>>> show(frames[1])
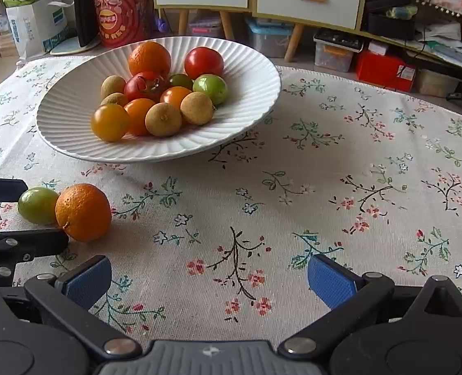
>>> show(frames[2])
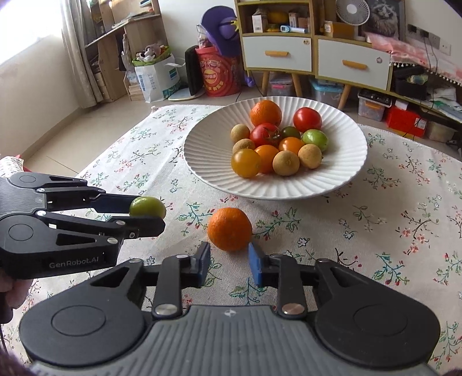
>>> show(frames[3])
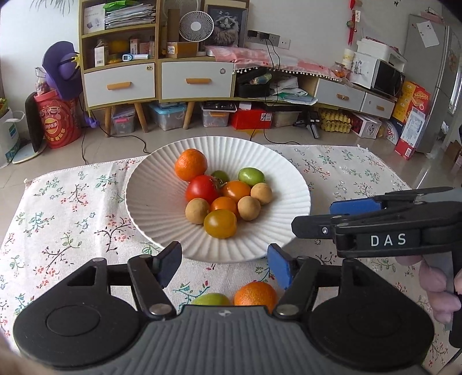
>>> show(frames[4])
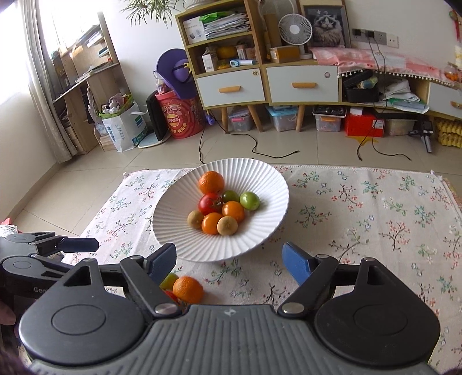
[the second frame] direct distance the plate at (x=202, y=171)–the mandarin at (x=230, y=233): 6.9cm.
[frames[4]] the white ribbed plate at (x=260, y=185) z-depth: 33.2cm.
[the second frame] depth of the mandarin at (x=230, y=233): 16.4cm.
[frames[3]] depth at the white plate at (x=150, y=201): 22.4cm.
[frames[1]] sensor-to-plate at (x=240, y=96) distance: 24.2cm.
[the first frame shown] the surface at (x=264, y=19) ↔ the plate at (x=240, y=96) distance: 96.6cm.
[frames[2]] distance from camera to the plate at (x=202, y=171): 20.2cm.
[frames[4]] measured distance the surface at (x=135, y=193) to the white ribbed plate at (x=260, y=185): 28.7cm.
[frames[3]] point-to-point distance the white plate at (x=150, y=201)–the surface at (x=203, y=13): 107.5cm.
